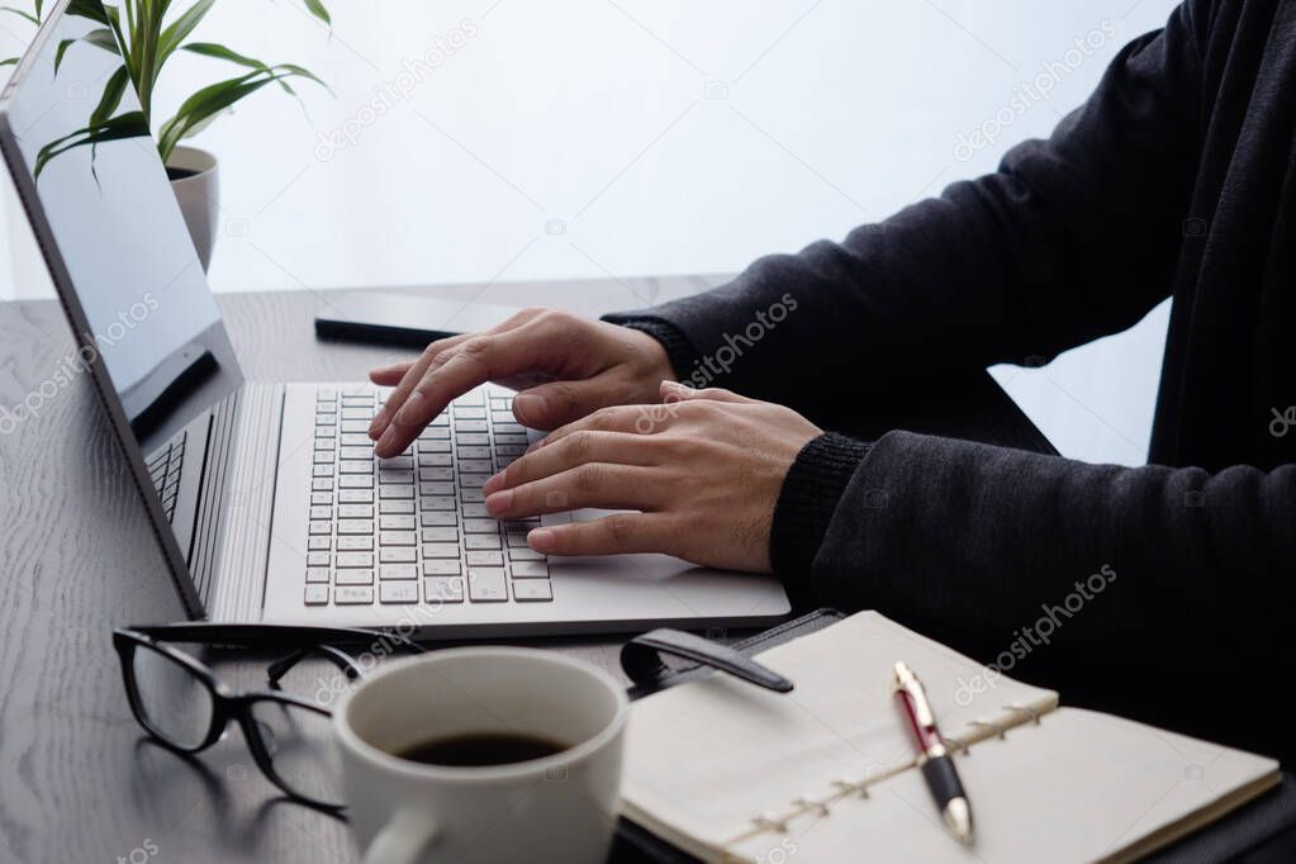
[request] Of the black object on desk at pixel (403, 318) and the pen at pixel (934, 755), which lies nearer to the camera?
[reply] The pen
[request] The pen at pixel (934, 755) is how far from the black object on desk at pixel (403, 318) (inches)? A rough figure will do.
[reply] 26 in
